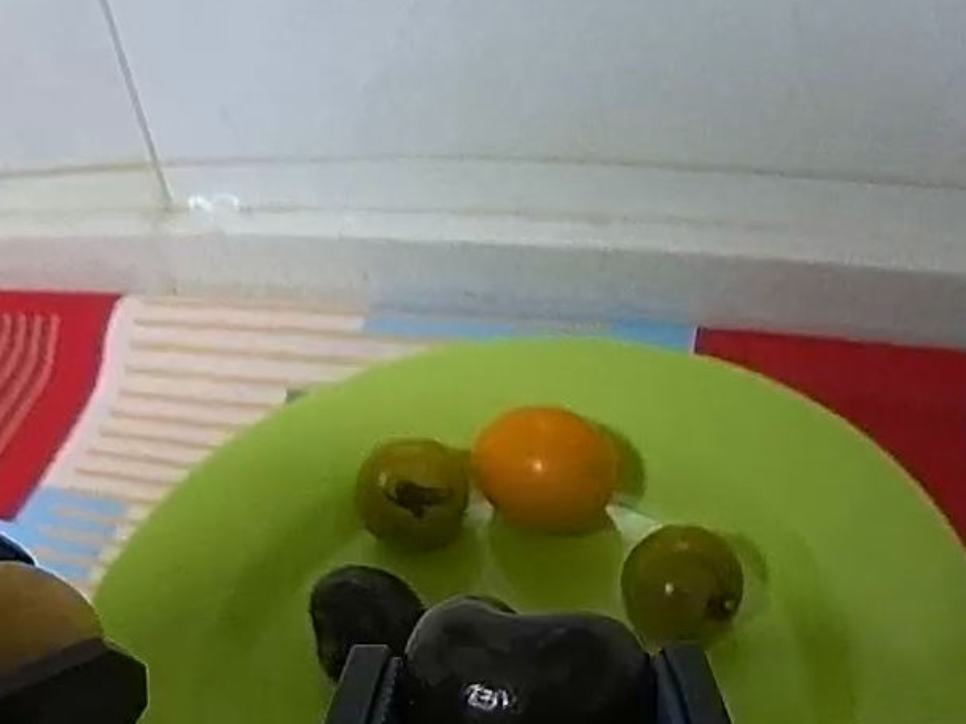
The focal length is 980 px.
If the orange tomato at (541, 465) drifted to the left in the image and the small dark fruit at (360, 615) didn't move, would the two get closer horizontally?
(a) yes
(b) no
(a) yes
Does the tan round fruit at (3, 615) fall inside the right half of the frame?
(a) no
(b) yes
(a) no
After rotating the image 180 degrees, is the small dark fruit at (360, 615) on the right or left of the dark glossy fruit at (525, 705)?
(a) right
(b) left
(a) right
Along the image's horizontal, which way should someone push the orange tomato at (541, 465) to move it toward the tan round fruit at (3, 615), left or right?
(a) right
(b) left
(b) left
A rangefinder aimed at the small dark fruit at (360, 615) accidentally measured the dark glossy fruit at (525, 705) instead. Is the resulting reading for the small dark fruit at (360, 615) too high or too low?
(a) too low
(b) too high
(a) too low
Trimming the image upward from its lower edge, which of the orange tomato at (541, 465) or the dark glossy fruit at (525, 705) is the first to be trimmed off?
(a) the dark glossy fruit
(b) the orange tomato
(a) the dark glossy fruit
